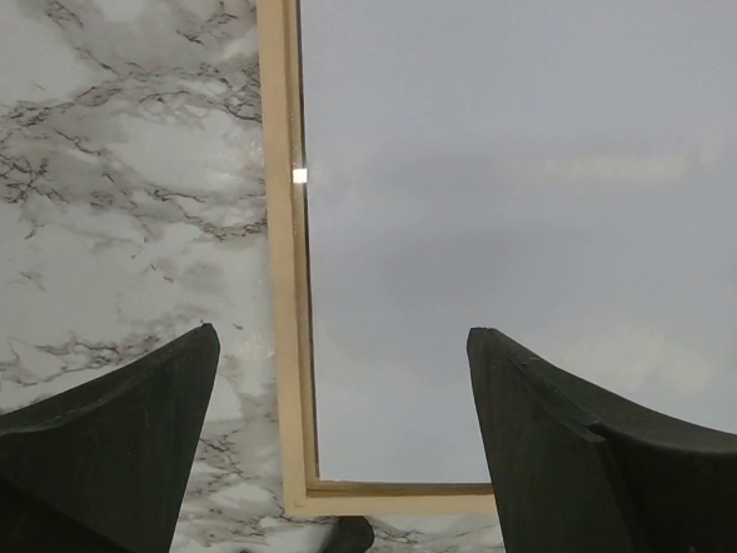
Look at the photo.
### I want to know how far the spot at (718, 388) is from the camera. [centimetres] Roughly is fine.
Around 33 cm.

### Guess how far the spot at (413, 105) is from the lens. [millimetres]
Its depth is about 291 mm.

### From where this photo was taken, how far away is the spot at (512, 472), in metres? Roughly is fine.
It's 0.11 m away.

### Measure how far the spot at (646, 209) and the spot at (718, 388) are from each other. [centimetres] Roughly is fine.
Estimated: 14 cm.

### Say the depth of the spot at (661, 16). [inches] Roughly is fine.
Roughly 11 in.

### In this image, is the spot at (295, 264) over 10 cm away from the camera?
yes

